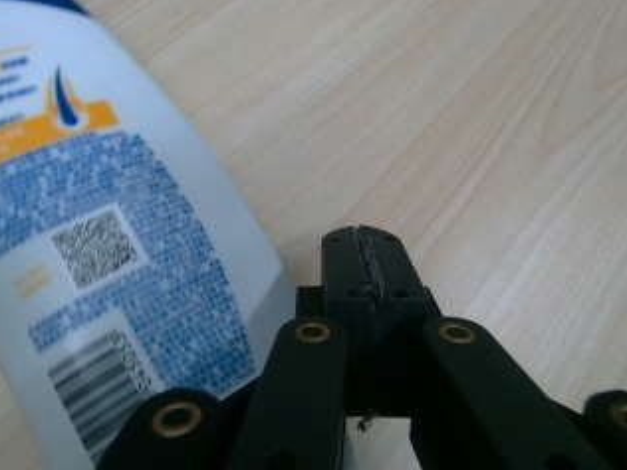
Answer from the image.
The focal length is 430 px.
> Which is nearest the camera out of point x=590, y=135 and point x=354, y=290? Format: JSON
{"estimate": "point x=354, y=290"}
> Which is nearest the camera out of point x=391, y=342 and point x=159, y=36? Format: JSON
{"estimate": "point x=391, y=342"}
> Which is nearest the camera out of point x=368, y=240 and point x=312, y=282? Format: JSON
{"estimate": "point x=368, y=240"}
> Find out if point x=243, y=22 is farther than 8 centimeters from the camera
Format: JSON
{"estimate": true}
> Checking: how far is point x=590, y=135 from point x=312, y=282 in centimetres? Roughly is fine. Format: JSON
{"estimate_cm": 12}
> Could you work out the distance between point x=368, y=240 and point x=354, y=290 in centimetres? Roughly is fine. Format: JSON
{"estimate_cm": 2}
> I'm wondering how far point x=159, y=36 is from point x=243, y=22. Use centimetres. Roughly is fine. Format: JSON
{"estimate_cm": 3}
